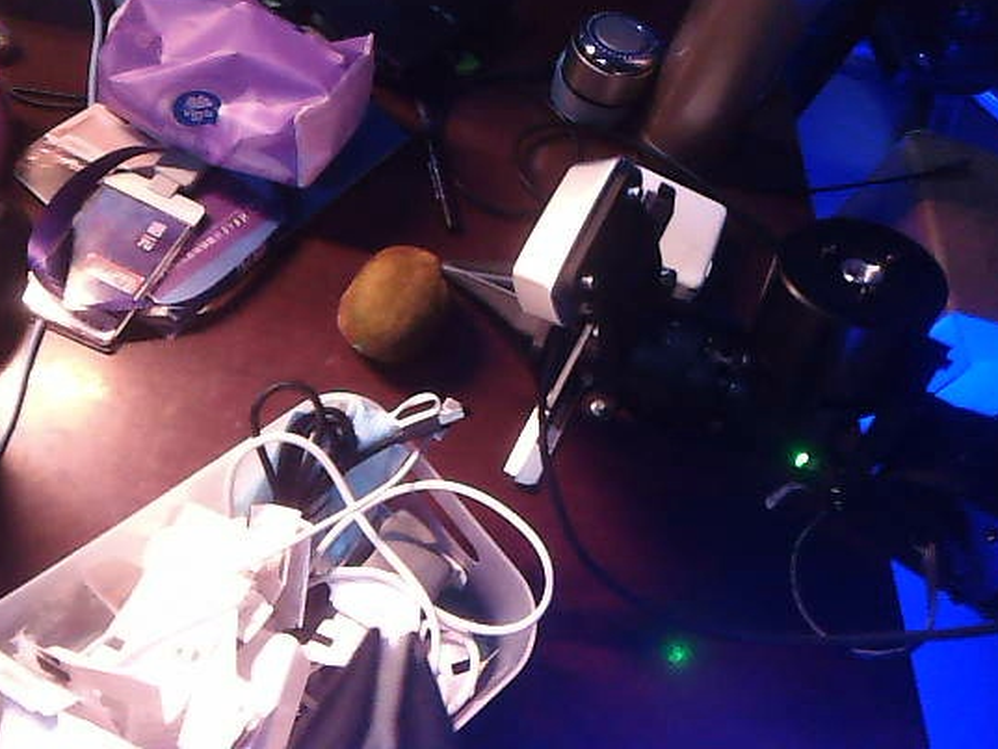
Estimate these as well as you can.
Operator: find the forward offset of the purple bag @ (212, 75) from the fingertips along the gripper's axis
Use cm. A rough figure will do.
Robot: The purple bag @ (212, 75) is 42 centimetres ahead.
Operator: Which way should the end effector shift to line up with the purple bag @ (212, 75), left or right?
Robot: Left, as far as I can tell.
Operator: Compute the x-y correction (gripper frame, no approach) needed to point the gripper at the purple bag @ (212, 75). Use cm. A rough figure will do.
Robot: The gripper should go 15 centimetres left and 4 centimetres down.
